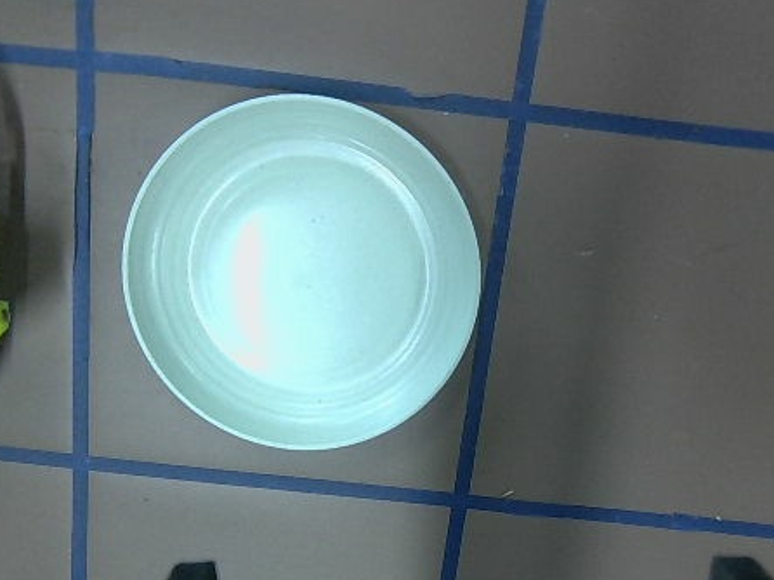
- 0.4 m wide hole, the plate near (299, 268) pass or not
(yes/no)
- yes
